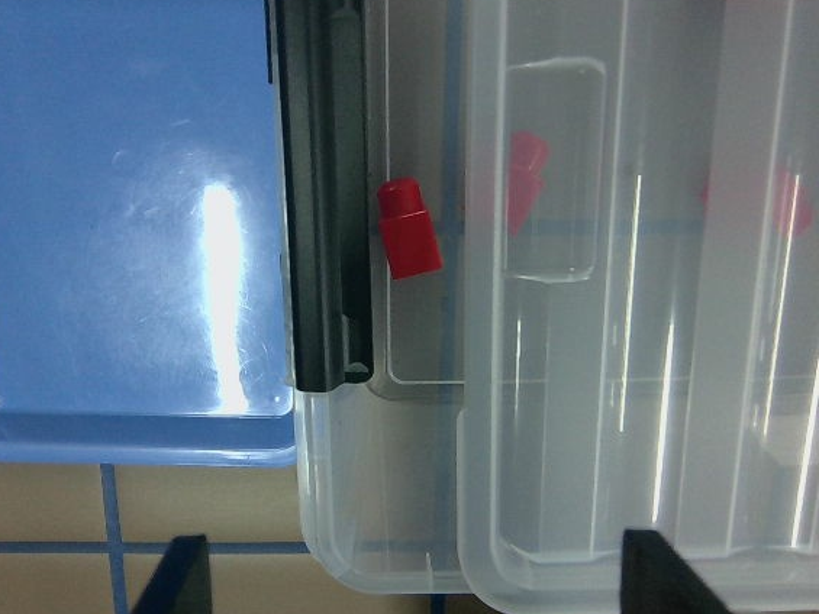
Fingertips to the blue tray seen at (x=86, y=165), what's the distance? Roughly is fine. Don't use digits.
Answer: three hundred fifty-five millimetres
